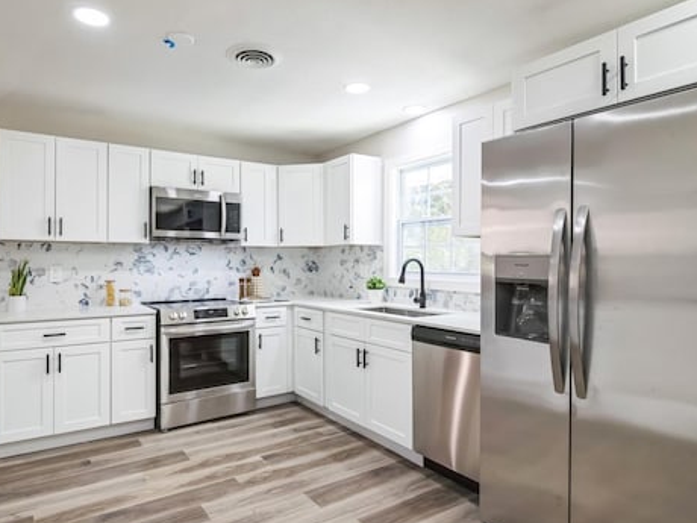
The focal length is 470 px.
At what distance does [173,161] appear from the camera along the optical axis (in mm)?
3919

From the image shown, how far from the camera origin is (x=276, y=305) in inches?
163

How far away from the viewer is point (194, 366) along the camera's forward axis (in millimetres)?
3655

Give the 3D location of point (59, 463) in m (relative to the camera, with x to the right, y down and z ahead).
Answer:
(-1.85, 1.29, 2.93)

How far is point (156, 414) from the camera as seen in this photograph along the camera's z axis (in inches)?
139

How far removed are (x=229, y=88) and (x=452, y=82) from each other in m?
1.50

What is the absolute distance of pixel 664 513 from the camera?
5.39ft

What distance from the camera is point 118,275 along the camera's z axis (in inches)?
156

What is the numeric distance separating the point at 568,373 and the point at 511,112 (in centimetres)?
141

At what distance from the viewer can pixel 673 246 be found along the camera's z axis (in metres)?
1.62

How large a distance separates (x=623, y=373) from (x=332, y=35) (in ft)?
6.69

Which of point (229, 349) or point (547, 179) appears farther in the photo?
point (229, 349)

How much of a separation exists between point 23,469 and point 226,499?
4.56 feet

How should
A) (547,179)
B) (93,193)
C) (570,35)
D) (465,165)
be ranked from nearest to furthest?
(547,179)
(570,35)
(465,165)
(93,193)

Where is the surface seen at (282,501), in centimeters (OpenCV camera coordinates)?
(-36, 128, 252)

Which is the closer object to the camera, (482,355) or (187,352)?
(482,355)

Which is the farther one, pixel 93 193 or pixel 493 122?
pixel 93 193

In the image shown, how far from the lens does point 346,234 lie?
4219 mm

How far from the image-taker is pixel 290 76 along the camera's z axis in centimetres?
301

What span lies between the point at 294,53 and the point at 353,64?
37cm

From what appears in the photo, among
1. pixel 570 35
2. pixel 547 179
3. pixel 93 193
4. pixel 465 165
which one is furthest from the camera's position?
pixel 93 193

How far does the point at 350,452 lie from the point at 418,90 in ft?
8.21

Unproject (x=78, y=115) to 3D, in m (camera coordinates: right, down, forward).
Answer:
(-2.22, -1.19, 3.75)
